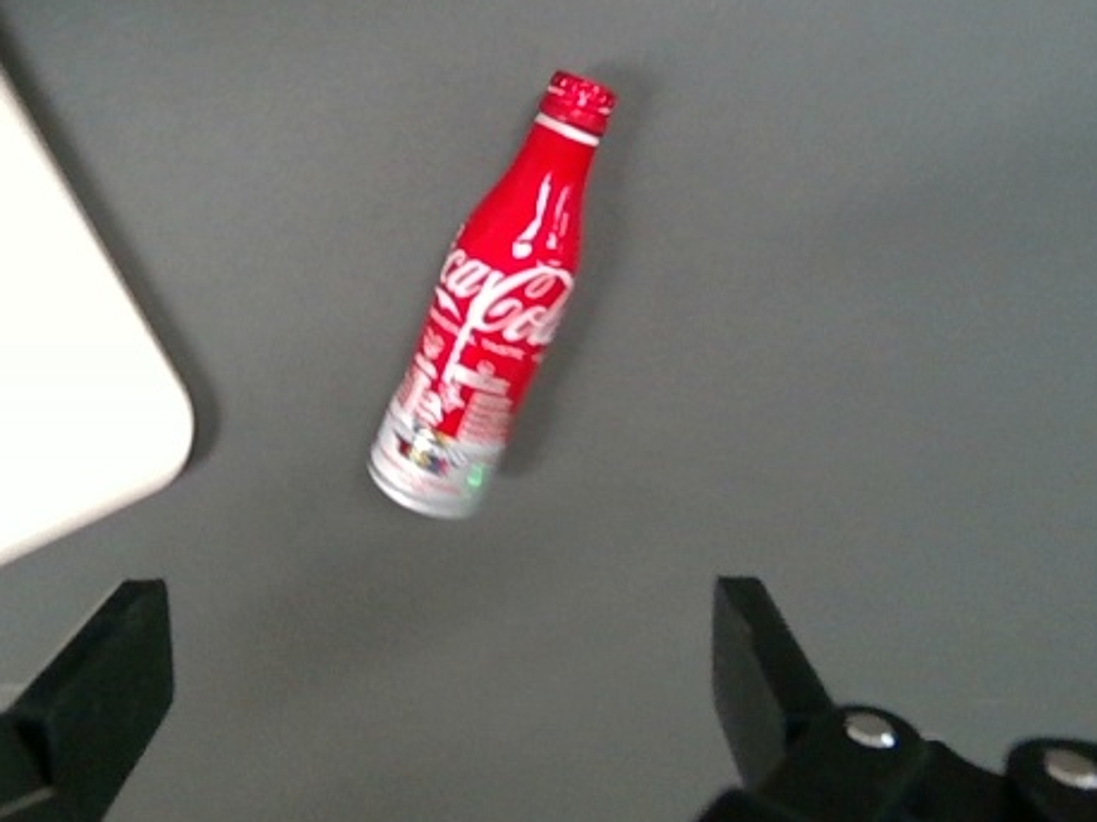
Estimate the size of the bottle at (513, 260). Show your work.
Physical span ≈ 18.4 cm
Edge pixels: (414, 510), (585, 80)
Span in pixels = √((585 - 414)² + (510 - 80)²) = 463 px
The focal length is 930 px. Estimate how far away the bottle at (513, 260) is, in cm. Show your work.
Depth = focal length · physical span / span in pixels = 930 · 18.4 / 463 = 37.0 cm
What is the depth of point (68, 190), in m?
0.401
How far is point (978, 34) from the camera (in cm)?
37.7
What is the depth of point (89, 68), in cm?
39.3
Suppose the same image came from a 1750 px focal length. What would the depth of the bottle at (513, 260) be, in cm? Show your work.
Depth = focal length · physical span / span in pixels = 1750 · 18.4 / 463 = 69.5 cm
